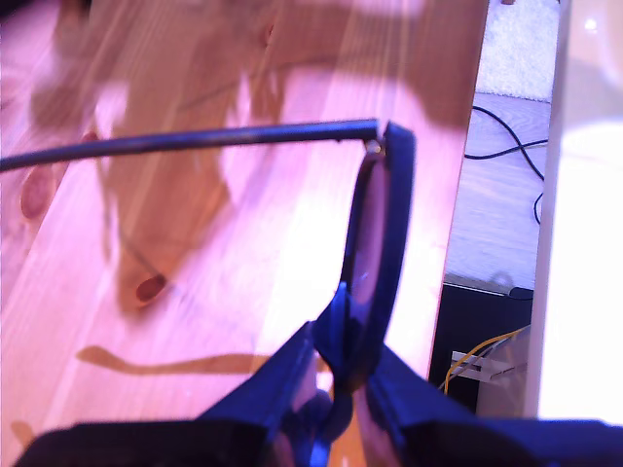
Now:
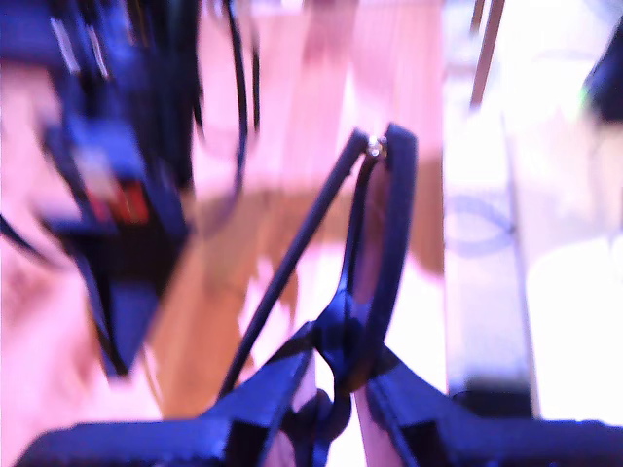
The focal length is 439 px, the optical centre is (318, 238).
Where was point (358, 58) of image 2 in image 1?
out of view
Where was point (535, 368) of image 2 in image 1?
[543, 277]
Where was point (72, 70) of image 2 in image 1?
out of view
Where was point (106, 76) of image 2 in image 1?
out of view
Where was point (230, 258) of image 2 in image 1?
[212, 113]
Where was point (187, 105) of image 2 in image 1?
moved
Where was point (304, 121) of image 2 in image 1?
out of view
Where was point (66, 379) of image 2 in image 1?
[15, 226]
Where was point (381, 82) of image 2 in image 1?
out of view
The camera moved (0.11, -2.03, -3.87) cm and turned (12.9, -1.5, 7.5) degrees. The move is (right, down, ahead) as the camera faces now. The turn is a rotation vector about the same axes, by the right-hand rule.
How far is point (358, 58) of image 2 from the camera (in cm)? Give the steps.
Match in image 1: out of view, so can't triangulate
Depth by eye ≈ 40.9 cm
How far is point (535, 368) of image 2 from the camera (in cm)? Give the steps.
Match in image 1: (543, 277)
Lens distortion: small
With the camera's turn undone = (543, 277) rotated by (-12.9, 1.5, -7.5) degrees = (577, 349)
Disparity in x = 577 - 535 = 42 px
Pixels from centre = 577 - 318 = 259 px
Depth = (focal length × move right - pixels from centre × move ahead) / disparity = (439 × 0.11 - 259 × (-3.87)) / 42 = (48.29 - (-1002.33)) / 42 = 1050.62 / 42 = 25.0 cm
